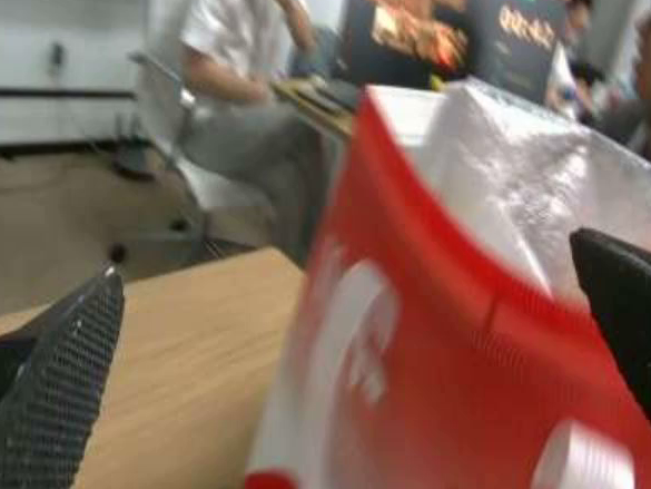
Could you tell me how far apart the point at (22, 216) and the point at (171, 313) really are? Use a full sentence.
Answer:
A string stretched from the point at (22, 216) to the point at (171, 313) would measure 1.721 m.
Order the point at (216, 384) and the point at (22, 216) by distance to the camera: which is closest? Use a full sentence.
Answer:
Measured from the camera, the closer of the point at (216, 384) and the point at (22, 216) is the point at (216, 384).
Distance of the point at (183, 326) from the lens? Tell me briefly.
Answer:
The point at (183, 326) sits 0.581 m from the camera.
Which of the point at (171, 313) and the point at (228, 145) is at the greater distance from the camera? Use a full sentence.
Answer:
As for the point at (171, 313) and the point at (228, 145), the farther away is the point at (228, 145).
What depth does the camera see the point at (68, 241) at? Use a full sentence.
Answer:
Seen from the camera, the point at (68, 241) lies at a depth of 1.982 m.
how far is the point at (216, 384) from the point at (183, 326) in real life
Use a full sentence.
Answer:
As the crow flies, the point at (183, 326) to the point at (216, 384) is 0.072 m.
